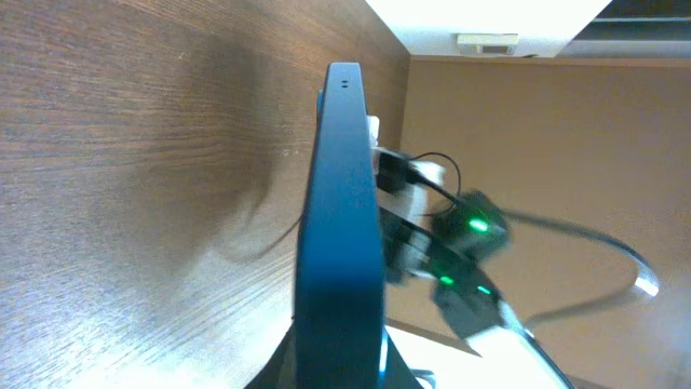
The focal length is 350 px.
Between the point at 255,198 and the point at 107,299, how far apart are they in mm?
173

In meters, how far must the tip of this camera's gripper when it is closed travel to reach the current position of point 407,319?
1.086

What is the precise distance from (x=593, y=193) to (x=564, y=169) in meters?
0.090

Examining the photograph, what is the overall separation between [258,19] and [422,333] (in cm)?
101.5

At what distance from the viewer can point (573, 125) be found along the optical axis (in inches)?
34.01

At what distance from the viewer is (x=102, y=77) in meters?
0.208

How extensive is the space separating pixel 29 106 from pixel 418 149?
92.0 cm

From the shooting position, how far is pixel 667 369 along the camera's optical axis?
86.0 cm

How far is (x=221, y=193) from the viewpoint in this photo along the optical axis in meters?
0.328

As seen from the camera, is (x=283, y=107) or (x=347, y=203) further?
(x=283, y=107)

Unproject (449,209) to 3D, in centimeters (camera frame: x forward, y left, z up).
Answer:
(40.6, -12.0, -1.6)

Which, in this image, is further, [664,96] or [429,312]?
[429,312]

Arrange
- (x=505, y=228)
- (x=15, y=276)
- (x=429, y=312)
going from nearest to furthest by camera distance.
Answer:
(x=15, y=276) → (x=505, y=228) → (x=429, y=312)

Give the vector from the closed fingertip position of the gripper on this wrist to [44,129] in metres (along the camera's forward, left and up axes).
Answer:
(0.090, 0.160, 0.069)

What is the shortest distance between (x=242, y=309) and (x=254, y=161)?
0.165 meters

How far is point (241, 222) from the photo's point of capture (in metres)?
0.364

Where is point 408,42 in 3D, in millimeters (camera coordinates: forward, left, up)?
(854, -152, 373)

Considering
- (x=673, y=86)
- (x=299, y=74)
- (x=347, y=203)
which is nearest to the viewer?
(x=347, y=203)

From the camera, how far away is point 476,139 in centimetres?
95.5

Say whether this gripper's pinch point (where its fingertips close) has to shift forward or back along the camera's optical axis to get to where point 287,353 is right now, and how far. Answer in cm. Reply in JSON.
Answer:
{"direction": "back", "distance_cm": 3.0}

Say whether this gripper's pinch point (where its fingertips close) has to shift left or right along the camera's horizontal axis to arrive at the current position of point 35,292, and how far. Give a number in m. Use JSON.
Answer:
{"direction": "left", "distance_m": 0.172}

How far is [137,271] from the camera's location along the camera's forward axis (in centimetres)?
25.3

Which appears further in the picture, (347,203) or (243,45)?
(243,45)

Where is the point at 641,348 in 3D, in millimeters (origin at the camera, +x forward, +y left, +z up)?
(874, -745, -386)

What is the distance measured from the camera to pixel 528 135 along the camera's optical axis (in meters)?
0.904

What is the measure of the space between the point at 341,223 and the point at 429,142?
0.979 m

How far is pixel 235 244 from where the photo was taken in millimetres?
360
